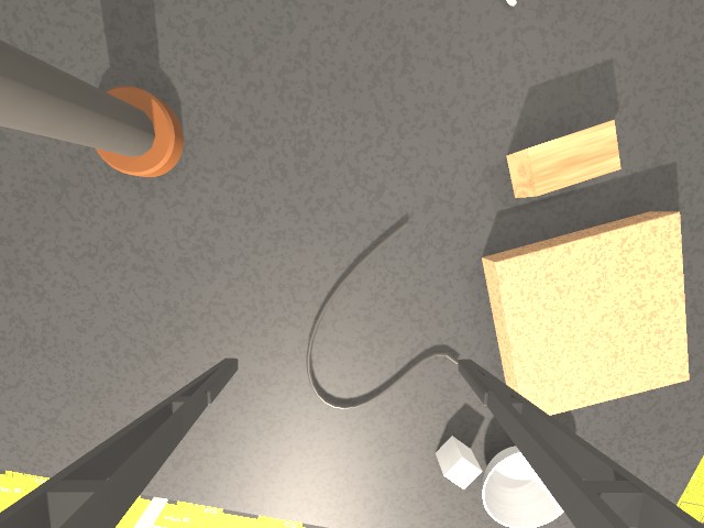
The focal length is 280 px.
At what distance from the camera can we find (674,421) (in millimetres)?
401

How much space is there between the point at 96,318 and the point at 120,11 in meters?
0.350

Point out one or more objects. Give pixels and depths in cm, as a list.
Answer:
- box (592,312): 33.2 cm
- bowl (517,492): 40.9 cm
- block (564,161): 29.4 cm

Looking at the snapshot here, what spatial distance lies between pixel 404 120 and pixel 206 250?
281 millimetres

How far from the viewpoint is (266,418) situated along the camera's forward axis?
38.6 cm

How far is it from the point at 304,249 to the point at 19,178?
1.102 ft

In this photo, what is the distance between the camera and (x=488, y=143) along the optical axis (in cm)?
32.6

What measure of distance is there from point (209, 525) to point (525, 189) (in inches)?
72.56

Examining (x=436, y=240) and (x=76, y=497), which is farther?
(x=436, y=240)

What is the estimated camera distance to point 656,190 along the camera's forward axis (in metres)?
0.340

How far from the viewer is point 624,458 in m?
0.410

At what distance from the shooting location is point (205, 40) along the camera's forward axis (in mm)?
301

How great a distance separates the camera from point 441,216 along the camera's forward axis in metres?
0.340

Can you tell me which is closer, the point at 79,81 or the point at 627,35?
the point at 79,81

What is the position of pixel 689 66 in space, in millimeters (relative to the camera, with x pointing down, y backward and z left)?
(-223, -316, -381)

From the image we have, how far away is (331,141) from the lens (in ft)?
1.057

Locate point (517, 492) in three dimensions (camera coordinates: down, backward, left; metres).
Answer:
(0.335, -0.409, -0.243)

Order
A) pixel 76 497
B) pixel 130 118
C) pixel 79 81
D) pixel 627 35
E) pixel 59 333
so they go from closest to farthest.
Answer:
pixel 76 497 < pixel 79 81 < pixel 130 118 < pixel 627 35 < pixel 59 333
